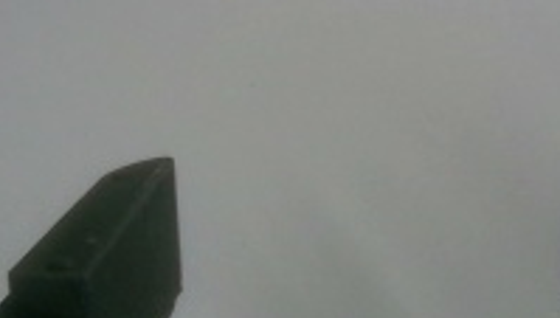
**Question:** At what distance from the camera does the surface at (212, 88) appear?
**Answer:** 223 mm.

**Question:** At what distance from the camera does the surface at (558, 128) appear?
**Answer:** 208 mm.

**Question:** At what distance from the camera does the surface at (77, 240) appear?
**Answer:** 77 mm.

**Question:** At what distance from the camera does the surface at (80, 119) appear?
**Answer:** 217 mm.

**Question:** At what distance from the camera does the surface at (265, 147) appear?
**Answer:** 208 mm.

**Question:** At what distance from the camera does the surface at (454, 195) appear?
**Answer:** 195 mm.

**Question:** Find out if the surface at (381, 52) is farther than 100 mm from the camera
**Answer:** Yes.

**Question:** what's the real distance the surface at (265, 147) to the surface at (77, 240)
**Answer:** 133 mm.

